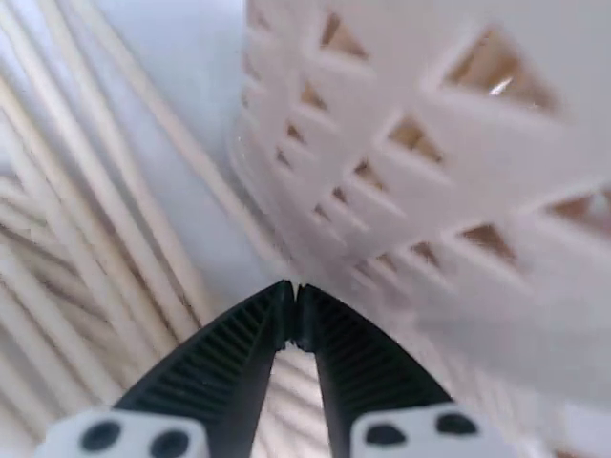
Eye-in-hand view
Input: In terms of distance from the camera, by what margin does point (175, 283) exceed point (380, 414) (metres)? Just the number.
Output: 0.050
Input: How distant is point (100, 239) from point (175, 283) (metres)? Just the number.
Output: 0.025
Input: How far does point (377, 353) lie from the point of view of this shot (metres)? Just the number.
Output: 0.097
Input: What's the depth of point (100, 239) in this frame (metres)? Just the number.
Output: 0.125
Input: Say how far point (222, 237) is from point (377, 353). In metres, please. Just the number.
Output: 0.061
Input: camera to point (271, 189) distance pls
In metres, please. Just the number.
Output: 0.128
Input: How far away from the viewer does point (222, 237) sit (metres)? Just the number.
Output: 0.132
